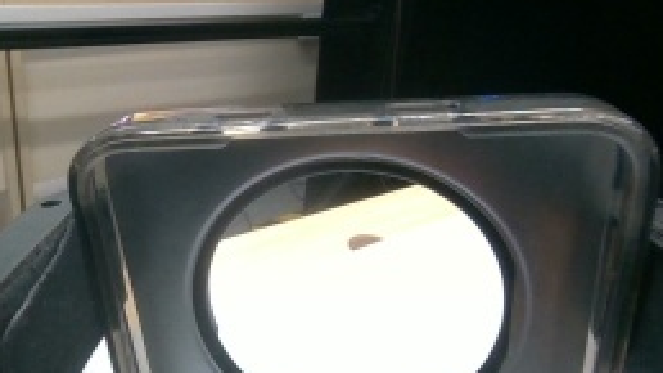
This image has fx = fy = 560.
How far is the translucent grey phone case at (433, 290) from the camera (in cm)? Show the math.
Actual size ≈ 7.4 cm
Endpoints: (104, 290), (636, 290)
Size in pixels = 636 - 104 = 532 px
Distance from the camera = focal length × actual size / size in pixels = 560 × 7.4 / 532 = 7.8 cm
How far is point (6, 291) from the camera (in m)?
0.066
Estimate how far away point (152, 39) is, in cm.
113.3
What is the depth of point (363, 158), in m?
0.076
